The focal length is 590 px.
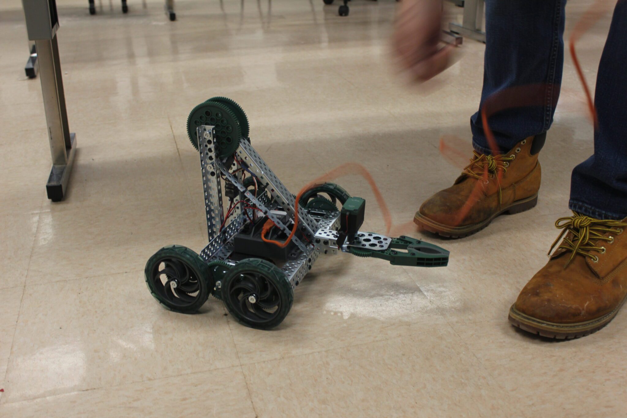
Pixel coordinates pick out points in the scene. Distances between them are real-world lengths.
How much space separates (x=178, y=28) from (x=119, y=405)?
3.40m

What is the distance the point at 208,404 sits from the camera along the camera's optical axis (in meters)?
0.92

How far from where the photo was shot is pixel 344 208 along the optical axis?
46.3 inches

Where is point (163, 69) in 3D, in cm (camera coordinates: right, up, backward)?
(-73, 68, -288)

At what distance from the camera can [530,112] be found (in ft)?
4.56

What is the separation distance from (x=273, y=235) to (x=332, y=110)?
1216mm

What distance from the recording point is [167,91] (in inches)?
99.8

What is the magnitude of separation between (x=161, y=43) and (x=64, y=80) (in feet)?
2.85

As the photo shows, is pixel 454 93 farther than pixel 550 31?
Yes

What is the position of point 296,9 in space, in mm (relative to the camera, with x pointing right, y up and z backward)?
(-129, 1544, -4582)

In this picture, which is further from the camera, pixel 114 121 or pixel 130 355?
pixel 114 121

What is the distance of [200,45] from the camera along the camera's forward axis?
11.1 feet

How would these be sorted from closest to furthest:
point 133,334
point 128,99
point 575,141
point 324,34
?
point 133,334 → point 575,141 → point 128,99 → point 324,34

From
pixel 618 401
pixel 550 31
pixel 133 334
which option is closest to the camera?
pixel 618 401

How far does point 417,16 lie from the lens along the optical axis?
0.60 m

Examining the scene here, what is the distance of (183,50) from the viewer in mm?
3283

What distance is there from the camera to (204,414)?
90cm

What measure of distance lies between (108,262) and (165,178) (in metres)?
0.47

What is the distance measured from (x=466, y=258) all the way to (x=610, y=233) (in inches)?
12.1

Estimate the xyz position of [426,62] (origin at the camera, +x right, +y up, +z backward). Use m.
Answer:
(0.12, 0.16, -0.63)

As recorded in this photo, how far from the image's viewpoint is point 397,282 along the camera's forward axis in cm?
124

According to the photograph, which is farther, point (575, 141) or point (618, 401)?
point (575, 141)

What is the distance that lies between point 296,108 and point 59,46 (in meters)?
1.78
